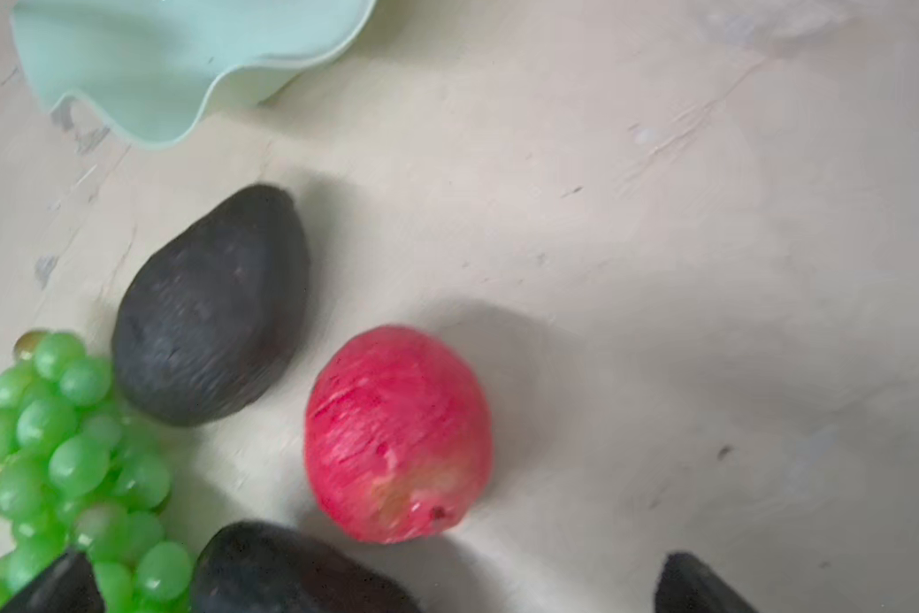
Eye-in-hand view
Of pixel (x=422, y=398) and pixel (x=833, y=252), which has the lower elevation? pixel (x=833, y=252)
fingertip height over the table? 11.0 centimeters
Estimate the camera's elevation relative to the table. 20.7 centimeters
